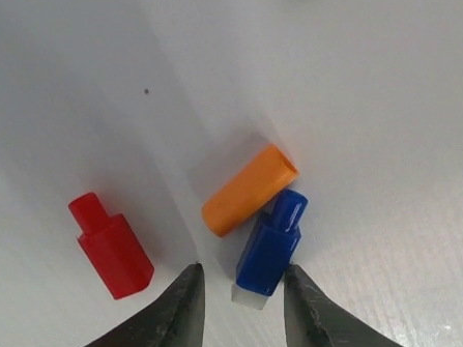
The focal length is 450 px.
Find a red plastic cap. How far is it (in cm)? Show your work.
Pixel: (108, 240)
Opposite edges: (81, 197), (139, 290)
Span in the image = √((139 - 81)² + (290 - 197)²) = 110 px
Actual span ≈ 3.4 cm
Depth = focal length × actual span / span in the image = 450 × 3.4 / 110 = 13.9 cm
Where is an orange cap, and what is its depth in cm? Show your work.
Pixel: (269, 173)
Opposite edges: (207, 226), (286, 158)
Span in the image = √((286 - 207)² + (226 - 158)²) = 104 px
Actual span ≈ 3.1 cm
Depth = focal length × actual span / span in the image = 450 × 3.1 / 104 = 13.4 cm
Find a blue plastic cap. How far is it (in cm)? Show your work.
Pixel: (275, 235)
Opposite edges: (250, 291), (295, 192)
Span in the image = √((295 - 250)² + (291 - 192)²) = 109 px
Actual span ≈ 3.5 cm
Depth = focal length × actual span / span in the image = 450 × 3.5 / 109 = 14.4 cm
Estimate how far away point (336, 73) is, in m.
0.122
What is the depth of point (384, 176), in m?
0.135
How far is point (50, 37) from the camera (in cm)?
11.9
